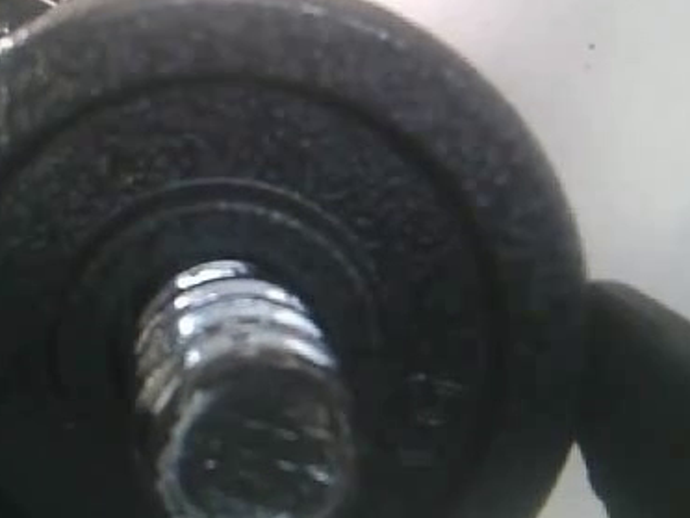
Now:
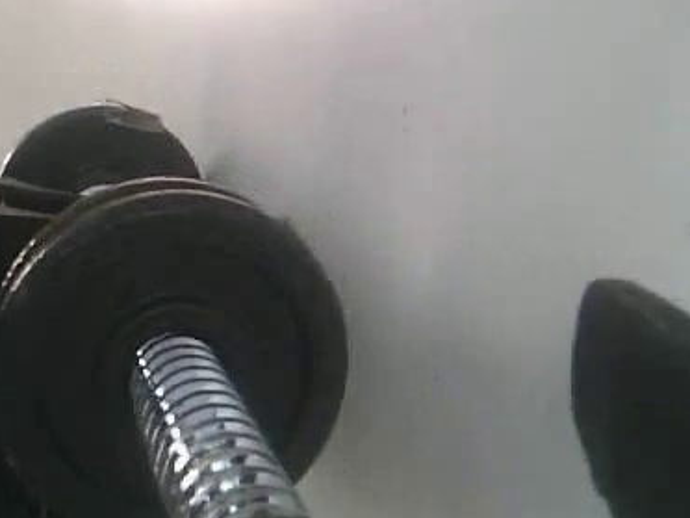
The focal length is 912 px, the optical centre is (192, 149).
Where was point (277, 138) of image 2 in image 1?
hidden
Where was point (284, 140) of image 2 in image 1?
hidden
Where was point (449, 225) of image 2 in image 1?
[683, 207]
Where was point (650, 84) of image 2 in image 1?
out of view
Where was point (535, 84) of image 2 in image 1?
out of view
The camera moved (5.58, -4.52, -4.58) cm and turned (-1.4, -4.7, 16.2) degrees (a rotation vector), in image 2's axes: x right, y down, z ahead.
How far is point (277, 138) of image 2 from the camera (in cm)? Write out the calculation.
Same point in image 1: hidden, so can't triangulate
Depth by eye: about 32.1 cm
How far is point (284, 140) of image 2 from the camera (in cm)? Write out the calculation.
Same point in image 1: hidden, so can't triangulate
Depth by eye: about 31.6 cm
